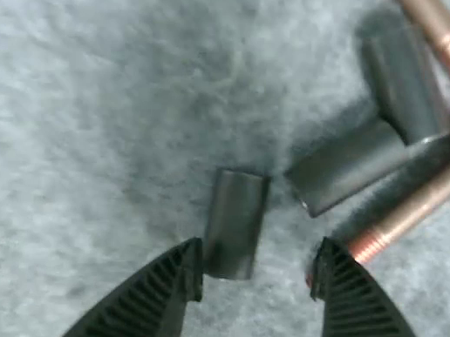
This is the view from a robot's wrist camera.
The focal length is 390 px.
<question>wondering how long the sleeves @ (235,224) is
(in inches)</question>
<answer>1.4</answer>
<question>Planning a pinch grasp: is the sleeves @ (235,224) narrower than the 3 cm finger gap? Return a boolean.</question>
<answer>true</answer>
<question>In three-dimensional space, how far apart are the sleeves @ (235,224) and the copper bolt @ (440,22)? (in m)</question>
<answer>0.086</answer>
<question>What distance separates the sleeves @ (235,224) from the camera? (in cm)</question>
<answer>12.3</answer>
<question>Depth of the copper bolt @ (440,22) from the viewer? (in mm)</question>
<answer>116</answer>
